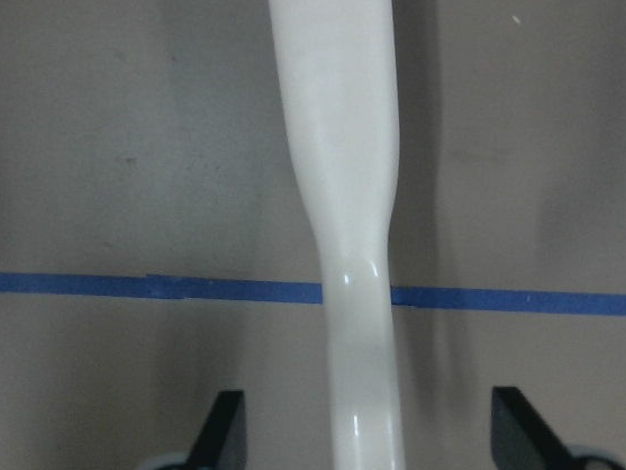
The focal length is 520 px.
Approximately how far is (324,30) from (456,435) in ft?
0.633

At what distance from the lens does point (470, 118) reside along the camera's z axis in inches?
8.51

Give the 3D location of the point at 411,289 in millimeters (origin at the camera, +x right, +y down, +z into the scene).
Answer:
(45, 25, 234)

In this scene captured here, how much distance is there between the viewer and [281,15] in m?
0.161

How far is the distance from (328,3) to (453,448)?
0.673 feet

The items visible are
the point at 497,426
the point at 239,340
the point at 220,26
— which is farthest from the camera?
the point at 239,340

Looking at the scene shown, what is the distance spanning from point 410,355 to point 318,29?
0.151m

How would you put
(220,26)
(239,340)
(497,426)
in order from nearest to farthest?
(497,426), (220,26), (239,340)

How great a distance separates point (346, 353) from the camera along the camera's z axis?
167 millimetres

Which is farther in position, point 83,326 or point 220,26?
point 83,326

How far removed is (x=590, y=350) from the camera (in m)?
0.233

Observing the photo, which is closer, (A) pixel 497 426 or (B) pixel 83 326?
(A) pixel 497 426

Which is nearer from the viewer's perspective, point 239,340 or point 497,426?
point 497,426

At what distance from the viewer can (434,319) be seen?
0.237 m

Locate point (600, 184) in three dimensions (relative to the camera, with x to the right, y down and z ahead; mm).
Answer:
(122, -21, 217)

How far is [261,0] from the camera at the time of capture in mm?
214

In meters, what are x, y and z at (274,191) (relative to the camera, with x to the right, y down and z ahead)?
(-0.017, -0.019, 0.231)

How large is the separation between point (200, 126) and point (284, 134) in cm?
3.7

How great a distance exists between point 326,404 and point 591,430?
125mm

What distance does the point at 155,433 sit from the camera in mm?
262

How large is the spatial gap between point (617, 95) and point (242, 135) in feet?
0.516

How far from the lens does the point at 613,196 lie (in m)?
0.218

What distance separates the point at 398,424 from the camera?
167 millimetres
